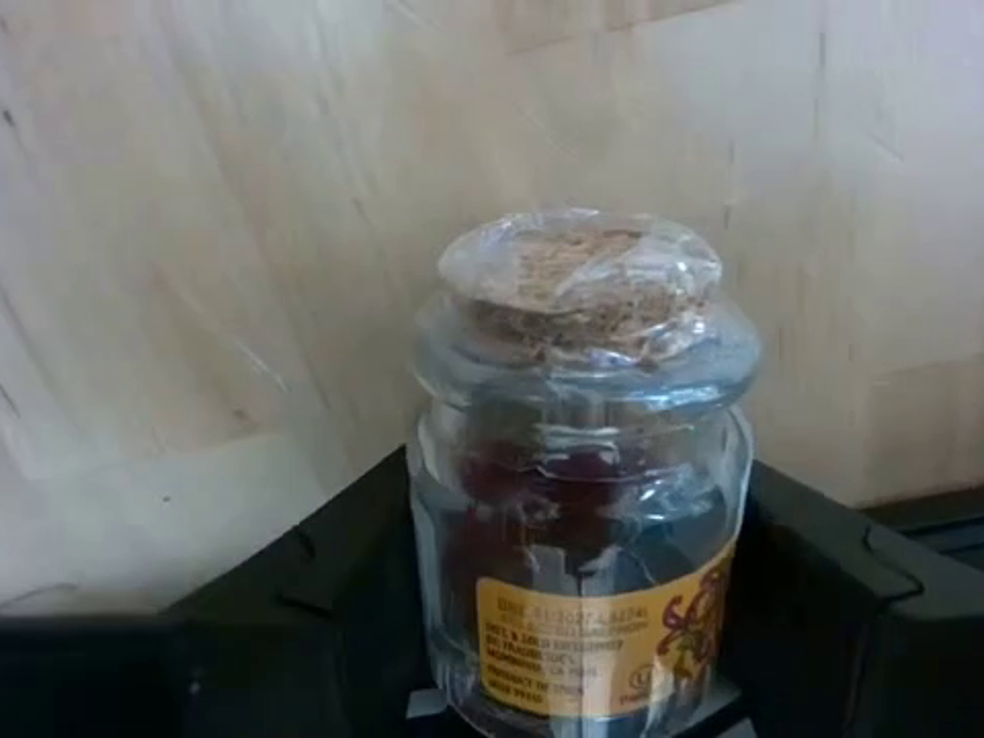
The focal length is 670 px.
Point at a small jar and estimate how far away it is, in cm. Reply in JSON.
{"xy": [583, 447], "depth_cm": 6.8}
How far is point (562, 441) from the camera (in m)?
0.068
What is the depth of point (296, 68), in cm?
7.7
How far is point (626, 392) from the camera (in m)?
0.067
